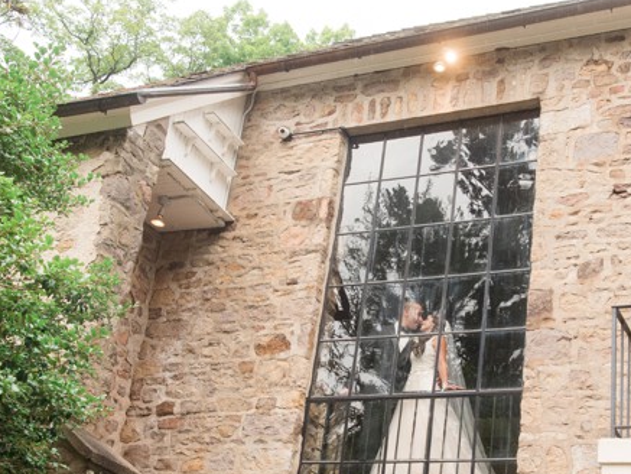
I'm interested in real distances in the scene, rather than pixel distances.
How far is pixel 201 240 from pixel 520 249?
2976mm

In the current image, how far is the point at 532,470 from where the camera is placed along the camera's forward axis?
630 centimetres

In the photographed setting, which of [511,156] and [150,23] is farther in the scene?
[150,23]

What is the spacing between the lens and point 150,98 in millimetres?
7971

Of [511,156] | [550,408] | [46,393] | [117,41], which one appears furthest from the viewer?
[117,41]

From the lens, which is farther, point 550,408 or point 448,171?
point 448,171

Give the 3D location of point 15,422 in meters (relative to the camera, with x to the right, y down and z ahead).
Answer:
(-1.65, 1.03, 5.31)

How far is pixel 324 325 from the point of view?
787cm

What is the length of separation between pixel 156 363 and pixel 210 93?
2.41 metres

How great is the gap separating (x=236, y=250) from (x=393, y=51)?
7.32 ft

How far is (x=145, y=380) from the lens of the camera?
8227mm

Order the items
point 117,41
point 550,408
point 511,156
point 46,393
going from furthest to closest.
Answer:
1. point 117,41
2. point 511,156
3. point 550,408
4. point 46,393

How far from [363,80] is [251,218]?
1617 millimetres

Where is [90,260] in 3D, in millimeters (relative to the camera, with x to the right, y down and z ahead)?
(-1725, 192, 7432)

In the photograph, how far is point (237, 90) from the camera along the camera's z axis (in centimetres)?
882

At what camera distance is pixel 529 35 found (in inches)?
310

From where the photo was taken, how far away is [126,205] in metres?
7.77

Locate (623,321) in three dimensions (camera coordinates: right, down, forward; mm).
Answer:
(1907, 521, 5672)

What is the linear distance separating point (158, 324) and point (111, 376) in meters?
0.69

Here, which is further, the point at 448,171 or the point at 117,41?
the point at 117,41

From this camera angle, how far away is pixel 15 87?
18.8 ft

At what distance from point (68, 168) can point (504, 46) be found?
12.6 feet

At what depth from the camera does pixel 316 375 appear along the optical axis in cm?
768
